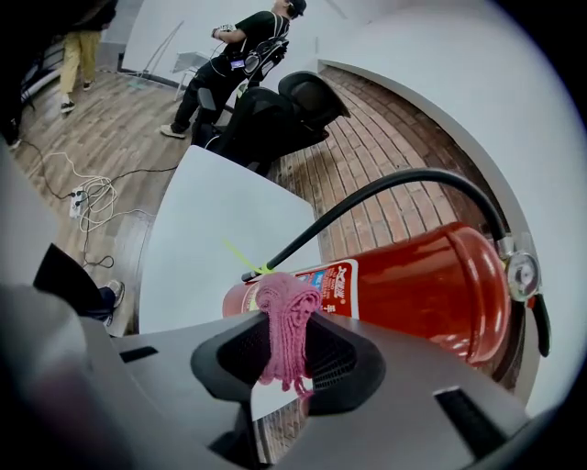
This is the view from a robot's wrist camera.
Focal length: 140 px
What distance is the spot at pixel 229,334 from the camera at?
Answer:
around 6.3 cm
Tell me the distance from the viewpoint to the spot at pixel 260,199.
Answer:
around 47.9 cm
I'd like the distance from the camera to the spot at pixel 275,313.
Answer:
around 9.3 cm
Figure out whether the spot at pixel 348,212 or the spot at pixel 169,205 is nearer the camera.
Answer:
the spot at pixel 169,205
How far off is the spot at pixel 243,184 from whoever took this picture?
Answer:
around 44.7 cm
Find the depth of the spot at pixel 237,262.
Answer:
around 35.3 cm
